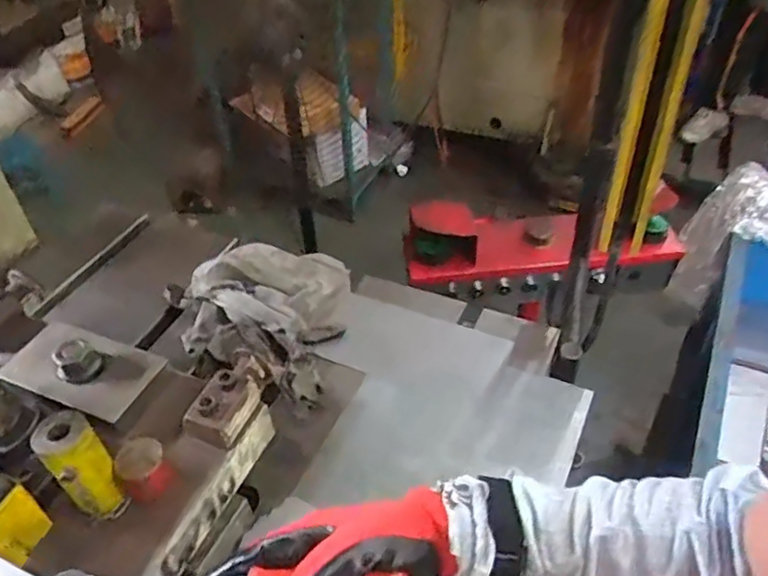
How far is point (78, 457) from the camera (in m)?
0.48
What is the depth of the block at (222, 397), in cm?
57.3
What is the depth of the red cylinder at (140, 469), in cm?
53.1
